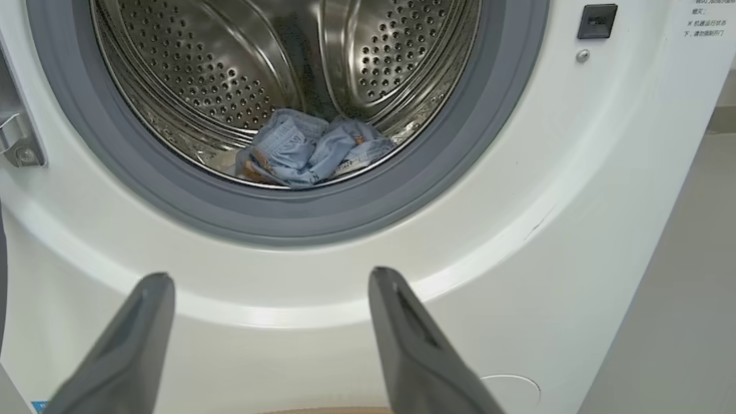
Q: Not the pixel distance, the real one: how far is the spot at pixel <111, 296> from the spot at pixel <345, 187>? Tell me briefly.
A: About 20.3 cm apart.
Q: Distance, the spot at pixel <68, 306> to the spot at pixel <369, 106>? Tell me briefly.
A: Just about 41.8 cm.
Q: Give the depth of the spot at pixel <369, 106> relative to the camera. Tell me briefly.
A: Estimated at 62.8 cm.
